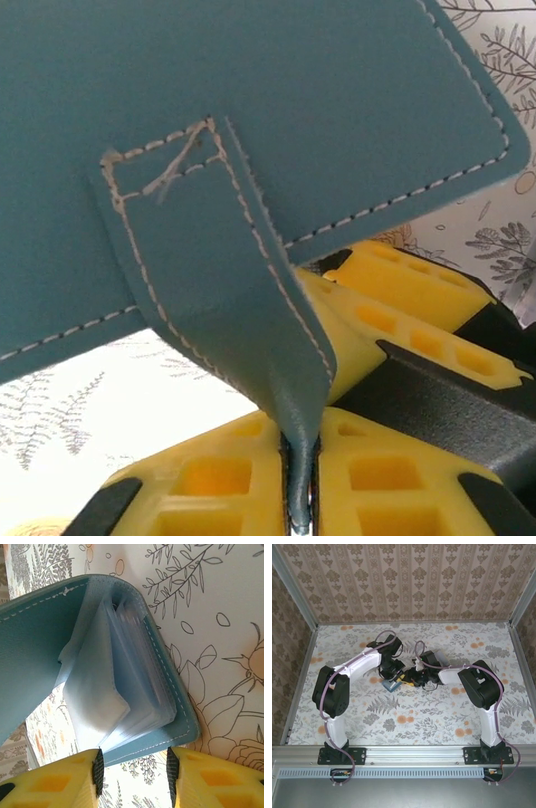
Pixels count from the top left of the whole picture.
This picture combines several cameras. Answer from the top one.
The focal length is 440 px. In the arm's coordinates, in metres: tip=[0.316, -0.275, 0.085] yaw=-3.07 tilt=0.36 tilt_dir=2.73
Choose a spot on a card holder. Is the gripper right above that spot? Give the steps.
Card holder: pixel (264, 112)
Where the gripper would land: (231, 259)
Error right in the picture ≈ -0.001 m
Error up in the picture ≈ 0.065 m
Picture right, in the arm's axes = (cos(yaw), sin(yaw)) = (cos(-3.07), sin(-3.07)) = (-0.997, -0.072)
Picture up, in the arm's axes = (-sin(yaw), cos(yaw)) = (0.072, -0.997)
Move = error right × picture right + error up × picture up = -0.001 × (-0.997, -0.072) + 0.065 × (0.072, -0.997) = (0.006, -0.065) m
Goal = tip + move = (0.316, -0.275) + (0.006, -0.065) = (0.322, -0.340) m
Distance to move = √(0.006² + (-0.065)²) = 0.065 m
Lined up (within 0.02 m)? 0.065 ≥ 0.02, so no
